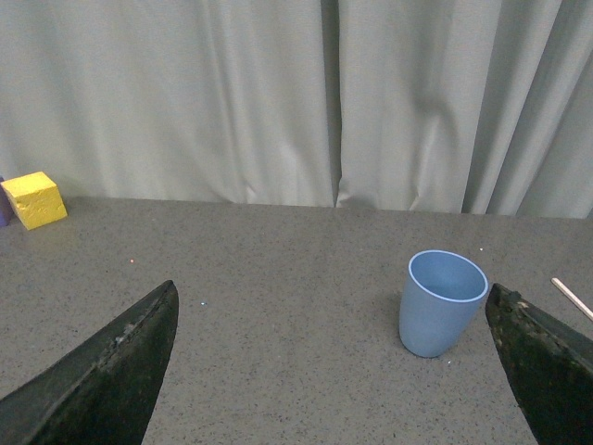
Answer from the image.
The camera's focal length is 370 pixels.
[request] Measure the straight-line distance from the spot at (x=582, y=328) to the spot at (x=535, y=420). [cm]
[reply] 44.7
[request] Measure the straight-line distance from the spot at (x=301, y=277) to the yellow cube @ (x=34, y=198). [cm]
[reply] 42.2
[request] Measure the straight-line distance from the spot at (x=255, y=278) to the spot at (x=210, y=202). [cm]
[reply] 23.2
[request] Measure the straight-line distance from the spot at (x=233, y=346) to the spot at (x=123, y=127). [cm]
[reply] 39.7
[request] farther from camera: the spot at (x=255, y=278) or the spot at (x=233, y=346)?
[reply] spot at (x=255, y=278)
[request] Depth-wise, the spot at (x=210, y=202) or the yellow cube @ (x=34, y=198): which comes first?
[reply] yellow cube @ (x=34, y=198)
